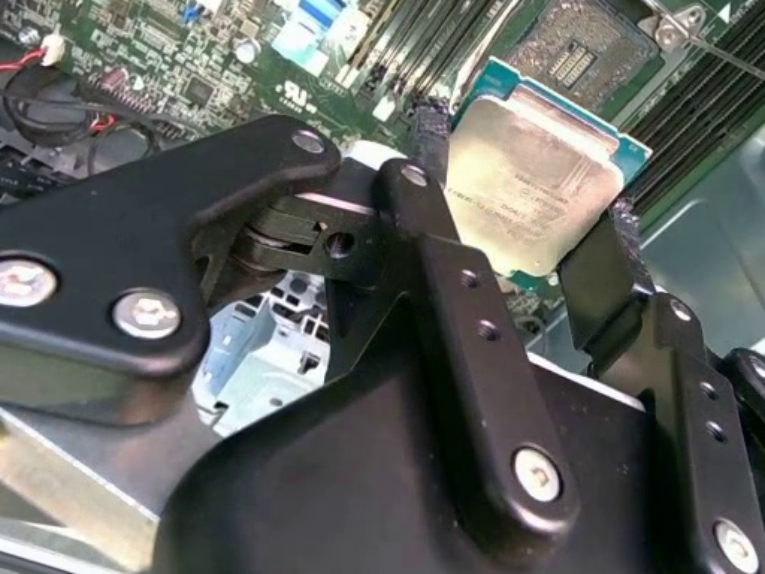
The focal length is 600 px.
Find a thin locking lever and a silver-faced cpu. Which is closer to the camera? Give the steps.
Thin locking lever: pixel (735, 60), depth ≈ 25.5 cm
Silver-faced cpu: pixel (541, 189), depth ≈ 14.3 cm
Depths: 14.3 < 25.5
Closer to the camera: silver-faced cpu
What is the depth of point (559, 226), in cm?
14.9
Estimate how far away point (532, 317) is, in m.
0.346
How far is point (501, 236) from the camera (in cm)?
15.2
